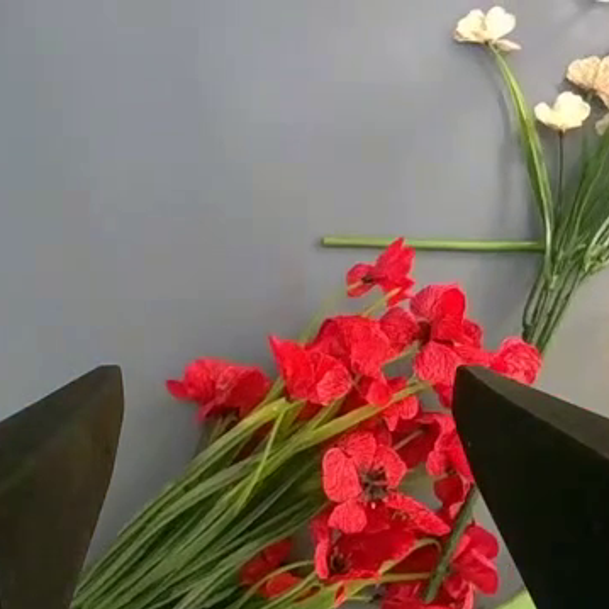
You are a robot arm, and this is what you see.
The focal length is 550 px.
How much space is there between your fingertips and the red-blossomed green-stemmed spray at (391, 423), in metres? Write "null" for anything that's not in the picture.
Around 0.084 metres
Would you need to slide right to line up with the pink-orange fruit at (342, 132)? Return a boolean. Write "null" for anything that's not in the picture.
null
